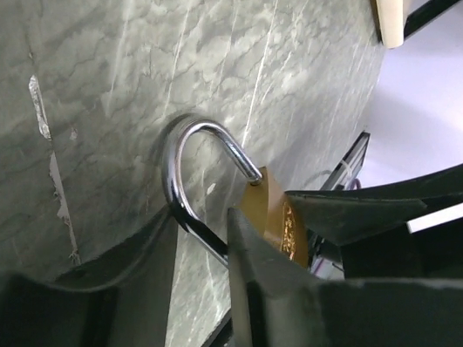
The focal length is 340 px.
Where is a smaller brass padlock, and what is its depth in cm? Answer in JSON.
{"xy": [266, 206], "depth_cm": 17.2}
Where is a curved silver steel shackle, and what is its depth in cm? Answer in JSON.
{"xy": [193, 123], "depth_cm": 15.0}
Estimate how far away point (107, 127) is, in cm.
11.4
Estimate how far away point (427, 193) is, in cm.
20.1
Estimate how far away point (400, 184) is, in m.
0.209
